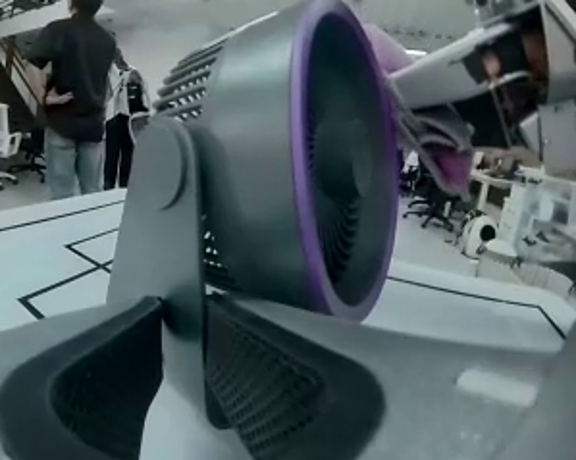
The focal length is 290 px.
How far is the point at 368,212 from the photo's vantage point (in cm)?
20.1

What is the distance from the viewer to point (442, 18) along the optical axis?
3688mm

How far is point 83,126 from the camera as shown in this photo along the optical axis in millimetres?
1168

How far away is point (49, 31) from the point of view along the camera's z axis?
856 mm

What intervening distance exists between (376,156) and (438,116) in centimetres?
4.6

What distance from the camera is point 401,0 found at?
332.9 centimetres

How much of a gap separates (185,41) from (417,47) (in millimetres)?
4118

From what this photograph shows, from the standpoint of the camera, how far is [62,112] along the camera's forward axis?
1.068m

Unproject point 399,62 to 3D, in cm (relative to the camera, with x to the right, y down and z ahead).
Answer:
(8.5, -11.0, 18.8)

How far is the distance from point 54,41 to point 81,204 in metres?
1.309

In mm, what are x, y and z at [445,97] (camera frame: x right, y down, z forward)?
(98, -71, 162)

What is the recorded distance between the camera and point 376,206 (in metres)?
0.203

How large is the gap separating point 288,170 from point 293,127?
13mm

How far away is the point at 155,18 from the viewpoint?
3585 mm

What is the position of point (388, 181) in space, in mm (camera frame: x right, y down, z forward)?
(68, -30, 203)

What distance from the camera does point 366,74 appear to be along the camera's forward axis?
0.162 meters

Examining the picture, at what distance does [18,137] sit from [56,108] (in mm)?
1757
